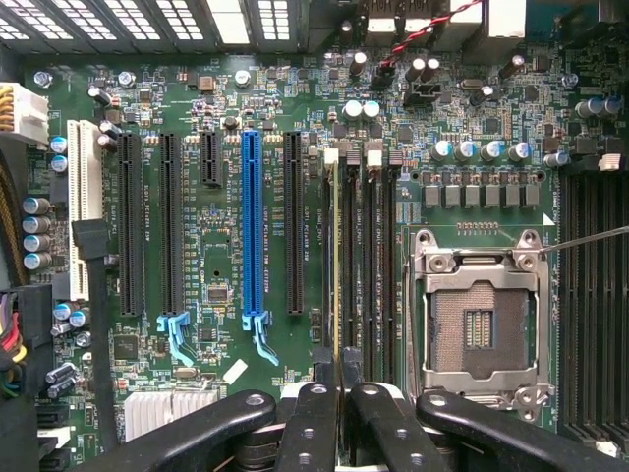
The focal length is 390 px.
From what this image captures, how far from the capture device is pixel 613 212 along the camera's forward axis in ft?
0.67

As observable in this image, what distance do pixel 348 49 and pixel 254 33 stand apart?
50 millimetres

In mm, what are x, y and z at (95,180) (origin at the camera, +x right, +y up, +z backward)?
(-107, 30, -190)

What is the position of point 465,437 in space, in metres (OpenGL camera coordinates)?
(0.037, -0.047, -0.092)

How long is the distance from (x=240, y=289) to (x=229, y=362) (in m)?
0.04

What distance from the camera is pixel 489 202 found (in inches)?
7.75

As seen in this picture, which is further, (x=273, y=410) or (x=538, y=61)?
(x=538, y=61)

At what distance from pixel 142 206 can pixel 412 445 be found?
0.17 meters

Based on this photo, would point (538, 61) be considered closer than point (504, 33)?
No

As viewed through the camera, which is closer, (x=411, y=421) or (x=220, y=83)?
(x=411, y=421)

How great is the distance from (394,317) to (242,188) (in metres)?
0.10

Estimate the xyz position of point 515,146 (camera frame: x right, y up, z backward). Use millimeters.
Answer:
(103, 48, -196)

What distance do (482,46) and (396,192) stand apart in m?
0.08

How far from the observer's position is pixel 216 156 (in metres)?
0.19

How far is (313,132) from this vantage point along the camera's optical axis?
20.0cm

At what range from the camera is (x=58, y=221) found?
197mm

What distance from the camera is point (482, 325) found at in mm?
202

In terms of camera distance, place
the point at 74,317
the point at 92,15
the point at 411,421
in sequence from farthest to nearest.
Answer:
the point at 74,317
the point at 92,15
the point at 411,421

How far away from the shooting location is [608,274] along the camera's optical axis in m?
0.20

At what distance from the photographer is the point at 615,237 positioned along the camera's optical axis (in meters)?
0.20

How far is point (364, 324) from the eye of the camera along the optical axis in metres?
0.20

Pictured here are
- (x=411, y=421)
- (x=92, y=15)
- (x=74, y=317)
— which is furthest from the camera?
(x=74, y=317)

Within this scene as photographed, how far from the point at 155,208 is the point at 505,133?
0.19 m
